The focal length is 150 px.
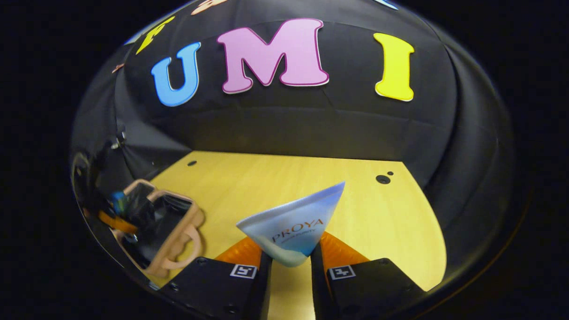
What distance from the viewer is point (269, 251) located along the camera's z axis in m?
0.087

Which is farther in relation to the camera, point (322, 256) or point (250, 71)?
point (250, 71)

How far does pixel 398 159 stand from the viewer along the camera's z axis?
0.501 m

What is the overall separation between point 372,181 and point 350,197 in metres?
0.121

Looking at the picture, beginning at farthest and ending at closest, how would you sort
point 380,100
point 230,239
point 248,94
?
1. point 248,94
2. point 380,100
3. point 230,239

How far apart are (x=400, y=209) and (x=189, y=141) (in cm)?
98.4

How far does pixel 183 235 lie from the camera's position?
26.1cm

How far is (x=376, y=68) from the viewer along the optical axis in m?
0.312

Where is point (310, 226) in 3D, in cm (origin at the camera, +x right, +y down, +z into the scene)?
(1.7, 4.9, 8.7)

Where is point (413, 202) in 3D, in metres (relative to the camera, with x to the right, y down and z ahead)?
(0.388, 0.142, 0.309)

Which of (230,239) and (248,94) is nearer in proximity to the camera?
(230,239)

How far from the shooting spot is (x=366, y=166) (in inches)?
20.22

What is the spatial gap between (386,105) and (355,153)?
254 mm

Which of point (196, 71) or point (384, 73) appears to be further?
point (196, 71)

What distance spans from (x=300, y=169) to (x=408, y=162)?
19.08 inches

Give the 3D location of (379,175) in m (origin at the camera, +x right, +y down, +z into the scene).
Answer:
(0.334, 0.062, 0.450)

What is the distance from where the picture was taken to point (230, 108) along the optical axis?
52.4 centimetres

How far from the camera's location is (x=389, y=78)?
31.7 centimetres

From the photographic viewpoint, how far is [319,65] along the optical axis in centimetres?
35.9

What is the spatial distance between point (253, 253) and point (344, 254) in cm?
6.7

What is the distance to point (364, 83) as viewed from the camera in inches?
14.14

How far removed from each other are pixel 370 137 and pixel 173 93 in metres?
0.863

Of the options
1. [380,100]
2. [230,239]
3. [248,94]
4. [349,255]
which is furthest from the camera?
[248,94]
